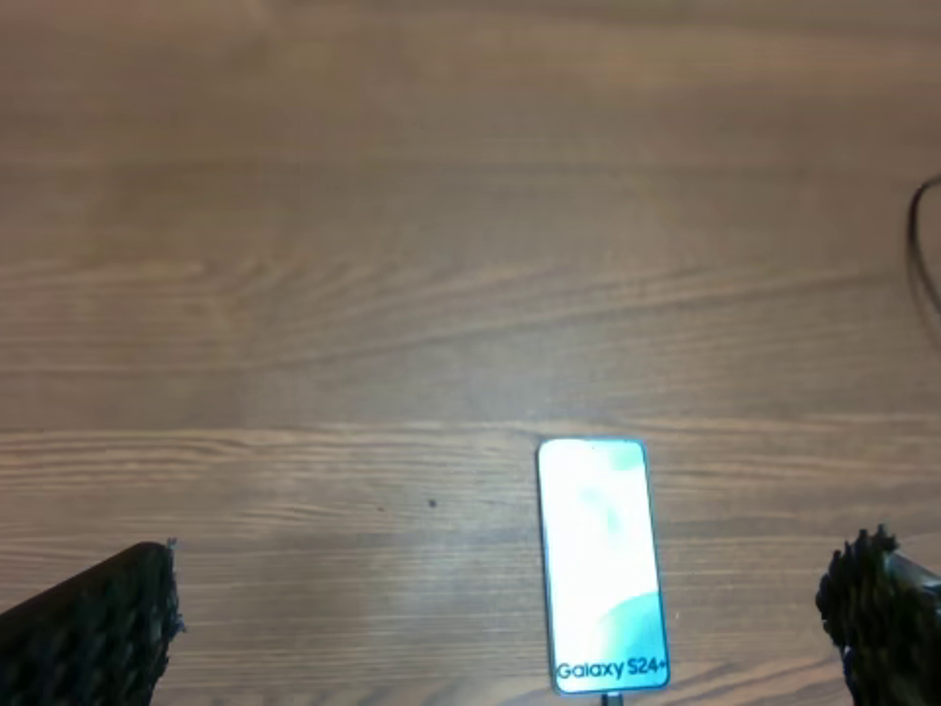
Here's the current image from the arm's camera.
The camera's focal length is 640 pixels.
The phone: offset from the fingertips, in the hand frame? Answer: Right: 7.9 cm, down: 25.9 cm, forward: 22.3 cm.
